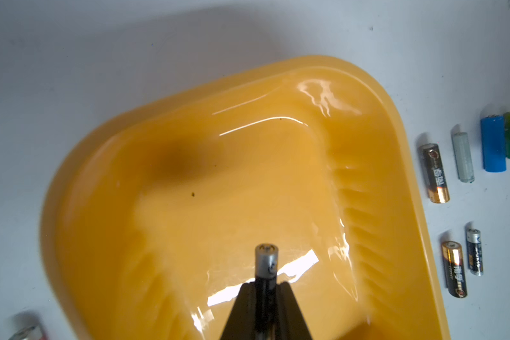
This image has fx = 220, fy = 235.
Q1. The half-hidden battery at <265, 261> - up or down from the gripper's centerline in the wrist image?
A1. Up

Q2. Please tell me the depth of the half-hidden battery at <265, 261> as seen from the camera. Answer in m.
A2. 0.086 m

